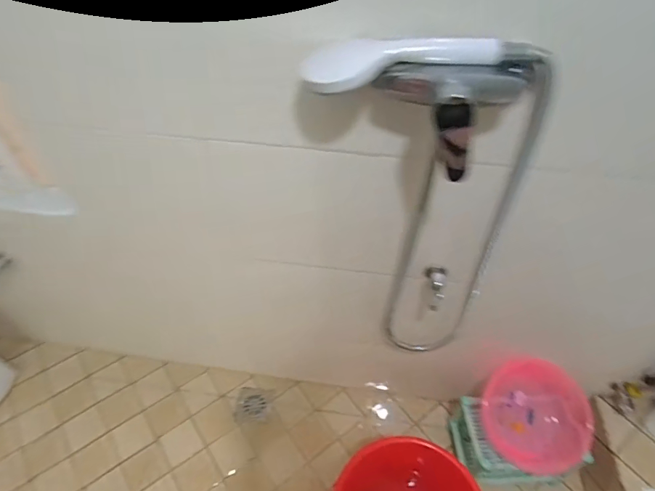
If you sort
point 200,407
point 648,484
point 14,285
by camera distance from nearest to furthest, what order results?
1. point 648,484
2. point 14,285
3. point 200,407

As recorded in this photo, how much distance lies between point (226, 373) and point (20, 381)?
2.105 feet

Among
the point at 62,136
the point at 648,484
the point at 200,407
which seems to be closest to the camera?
the point at 62,136

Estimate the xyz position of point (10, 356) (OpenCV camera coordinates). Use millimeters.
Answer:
(-999, 351, 1329)

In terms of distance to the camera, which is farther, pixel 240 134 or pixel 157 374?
pixel 157 374

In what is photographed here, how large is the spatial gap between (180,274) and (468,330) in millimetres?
886

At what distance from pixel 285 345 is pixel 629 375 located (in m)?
0.980

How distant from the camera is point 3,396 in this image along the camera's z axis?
4.253 feet

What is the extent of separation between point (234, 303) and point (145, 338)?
0.297m

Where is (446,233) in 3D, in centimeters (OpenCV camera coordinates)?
(23.7, -2.4, 84.2)

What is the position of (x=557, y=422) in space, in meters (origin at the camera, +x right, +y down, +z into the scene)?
(0.571, 0.439, 1.048)

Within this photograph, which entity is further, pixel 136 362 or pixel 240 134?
pixel 136 362

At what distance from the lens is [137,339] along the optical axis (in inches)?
52.43

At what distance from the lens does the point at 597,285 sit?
3.328ft

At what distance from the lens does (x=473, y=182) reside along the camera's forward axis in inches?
29.65

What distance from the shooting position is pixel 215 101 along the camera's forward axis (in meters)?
1.017

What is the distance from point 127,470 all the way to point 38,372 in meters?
0.467

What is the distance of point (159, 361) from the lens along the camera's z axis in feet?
4.548

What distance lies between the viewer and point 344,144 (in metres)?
0.720

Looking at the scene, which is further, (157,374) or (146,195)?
(157,374)

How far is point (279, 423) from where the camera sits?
1.260 meters

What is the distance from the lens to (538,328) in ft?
3.804

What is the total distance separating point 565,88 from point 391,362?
0.926m
